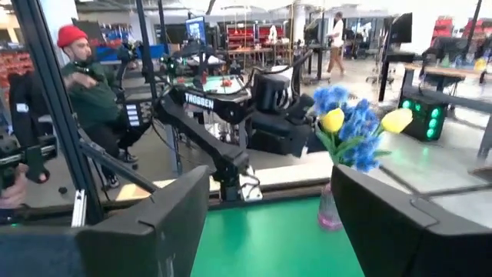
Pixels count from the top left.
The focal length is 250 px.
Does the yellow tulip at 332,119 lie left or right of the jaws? right
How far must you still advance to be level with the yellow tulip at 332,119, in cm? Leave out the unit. 33.4
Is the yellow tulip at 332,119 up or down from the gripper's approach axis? down
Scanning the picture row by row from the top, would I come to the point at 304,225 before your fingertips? no
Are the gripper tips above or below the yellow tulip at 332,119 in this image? below
